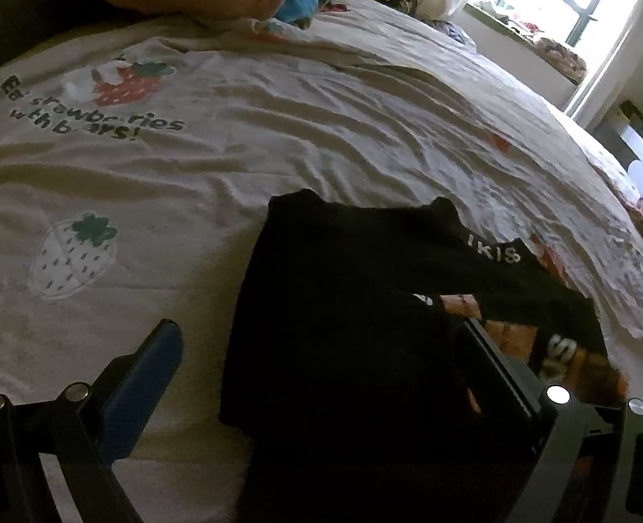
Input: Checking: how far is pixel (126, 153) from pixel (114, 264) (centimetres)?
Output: 11.2 cm
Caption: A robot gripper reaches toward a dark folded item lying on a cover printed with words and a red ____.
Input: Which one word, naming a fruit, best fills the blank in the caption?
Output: Strawberry
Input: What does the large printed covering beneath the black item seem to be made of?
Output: Woven fabric, likely cotton
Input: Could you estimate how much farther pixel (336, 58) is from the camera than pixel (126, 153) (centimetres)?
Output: 23.2 cm
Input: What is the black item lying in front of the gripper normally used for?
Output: It looks like a garment, which is worn on the body as clothing.
